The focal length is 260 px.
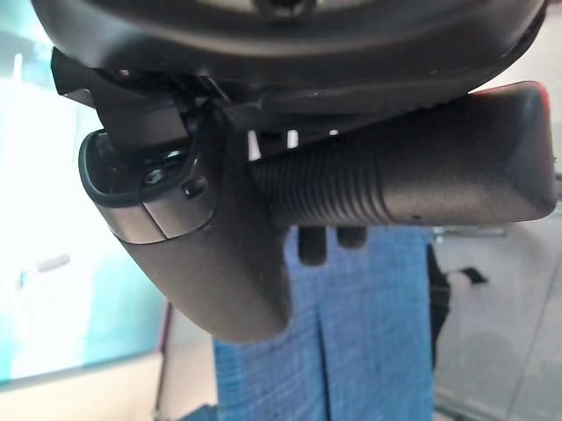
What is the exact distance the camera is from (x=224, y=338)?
9.1 centimetres

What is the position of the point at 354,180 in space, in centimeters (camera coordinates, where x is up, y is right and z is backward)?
(1.0, 1.9, -6.8)

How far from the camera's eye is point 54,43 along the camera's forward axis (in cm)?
4.7

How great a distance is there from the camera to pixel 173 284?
0.231ft

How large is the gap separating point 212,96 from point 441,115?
0.052 m

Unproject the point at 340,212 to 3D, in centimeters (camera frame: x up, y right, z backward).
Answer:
(0.2, 1.7, -7.3)

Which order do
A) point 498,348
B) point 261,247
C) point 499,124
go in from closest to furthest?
1. point 499,124
2. point 261,247
3. point 498,348

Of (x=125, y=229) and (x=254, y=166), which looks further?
(x=254, y=166)

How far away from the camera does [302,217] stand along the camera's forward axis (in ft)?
0.257

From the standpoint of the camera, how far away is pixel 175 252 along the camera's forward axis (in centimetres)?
6.3

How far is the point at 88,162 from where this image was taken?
5.9 cm

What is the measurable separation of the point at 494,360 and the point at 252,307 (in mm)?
864

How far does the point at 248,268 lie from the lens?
7.3 centimetres

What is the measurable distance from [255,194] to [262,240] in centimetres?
1.4

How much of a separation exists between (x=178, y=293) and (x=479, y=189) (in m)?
0.076

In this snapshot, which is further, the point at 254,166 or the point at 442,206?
the point at 254,166

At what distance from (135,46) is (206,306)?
6.4 cm

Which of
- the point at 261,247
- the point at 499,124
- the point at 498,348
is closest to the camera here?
the point at 499,124

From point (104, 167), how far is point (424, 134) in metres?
0.073

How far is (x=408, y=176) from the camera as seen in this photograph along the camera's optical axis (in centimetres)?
6.2

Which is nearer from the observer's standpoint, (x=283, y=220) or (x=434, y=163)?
(x=434, y=163)

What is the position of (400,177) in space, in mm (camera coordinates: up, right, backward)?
(10, 29, -63)

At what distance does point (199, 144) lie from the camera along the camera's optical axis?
5.7 cm
